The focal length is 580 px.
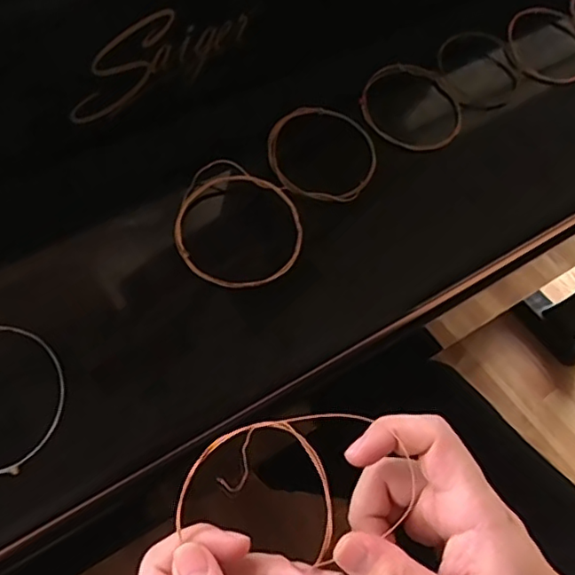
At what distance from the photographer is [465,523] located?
0.235m

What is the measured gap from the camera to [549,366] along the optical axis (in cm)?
115.4

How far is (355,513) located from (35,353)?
4.098 ft

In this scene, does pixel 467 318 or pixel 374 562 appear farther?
pixel 467 318

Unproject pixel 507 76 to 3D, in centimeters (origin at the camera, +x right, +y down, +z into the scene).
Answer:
(16.7, -16.0, 43.7)

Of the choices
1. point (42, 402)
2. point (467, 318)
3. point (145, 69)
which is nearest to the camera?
point (145, 69)

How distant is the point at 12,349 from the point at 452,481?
1275mm

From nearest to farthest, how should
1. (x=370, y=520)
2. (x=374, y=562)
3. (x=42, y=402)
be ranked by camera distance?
(x=374, y=562) < (x=370, y=520) < (x=42, y=402)

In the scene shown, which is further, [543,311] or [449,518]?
[543,311]

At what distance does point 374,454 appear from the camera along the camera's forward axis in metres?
0.247

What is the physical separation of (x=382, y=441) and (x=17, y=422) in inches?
49.58

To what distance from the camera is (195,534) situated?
0.239 m

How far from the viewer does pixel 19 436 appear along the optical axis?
1.299 m

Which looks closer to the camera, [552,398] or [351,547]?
[351,547]

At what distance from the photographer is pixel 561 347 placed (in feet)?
3.741

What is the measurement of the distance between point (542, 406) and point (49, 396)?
108.9 centimetres

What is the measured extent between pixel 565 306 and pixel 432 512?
3.133 feet

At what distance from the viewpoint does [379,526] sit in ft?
0.847

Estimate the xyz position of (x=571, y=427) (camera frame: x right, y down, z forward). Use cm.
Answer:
(53.6, 26.4, 109.0)

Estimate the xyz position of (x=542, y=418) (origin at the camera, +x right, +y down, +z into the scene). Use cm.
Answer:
(48.4, 24.8, 109.4)

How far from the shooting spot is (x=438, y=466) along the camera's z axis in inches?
9.55

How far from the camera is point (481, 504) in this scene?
234mm

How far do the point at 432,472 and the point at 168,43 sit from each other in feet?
0.905
